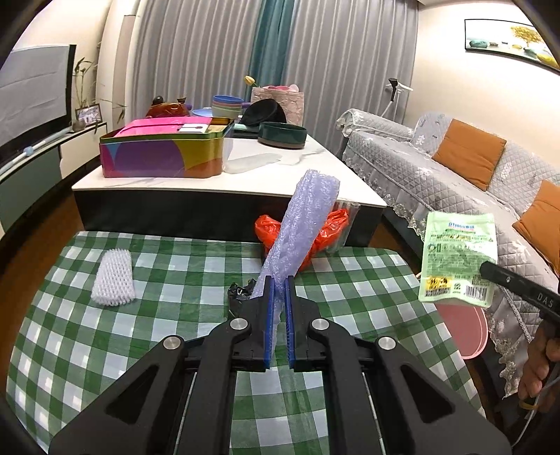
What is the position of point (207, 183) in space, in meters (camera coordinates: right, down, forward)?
(-0.113, -0.069, 0.316)

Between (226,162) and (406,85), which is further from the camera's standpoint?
(406,85)

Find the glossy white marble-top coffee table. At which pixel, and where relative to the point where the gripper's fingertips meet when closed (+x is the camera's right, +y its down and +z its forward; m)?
[196, 182], offset (-0.131, -0.106, 0.184)

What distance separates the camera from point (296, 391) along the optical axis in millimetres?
180

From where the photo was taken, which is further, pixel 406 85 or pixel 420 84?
pixel 406 85

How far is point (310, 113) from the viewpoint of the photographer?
192.8 centimetres

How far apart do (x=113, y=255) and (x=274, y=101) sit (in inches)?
26.11

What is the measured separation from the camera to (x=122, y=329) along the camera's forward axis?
0.191 m

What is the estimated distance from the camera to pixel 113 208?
0.294 metres

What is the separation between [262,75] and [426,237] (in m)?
1.969

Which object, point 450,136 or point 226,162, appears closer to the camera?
point 226,162

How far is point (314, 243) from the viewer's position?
0.992 feet

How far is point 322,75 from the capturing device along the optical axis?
5.586 feet

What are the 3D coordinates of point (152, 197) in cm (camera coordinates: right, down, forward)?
(-20.2, -4.9, 29.5)

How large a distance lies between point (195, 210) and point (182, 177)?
0.205 ft

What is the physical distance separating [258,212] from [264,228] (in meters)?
0.037

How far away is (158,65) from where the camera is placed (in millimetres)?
1377

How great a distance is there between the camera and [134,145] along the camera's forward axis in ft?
0.904
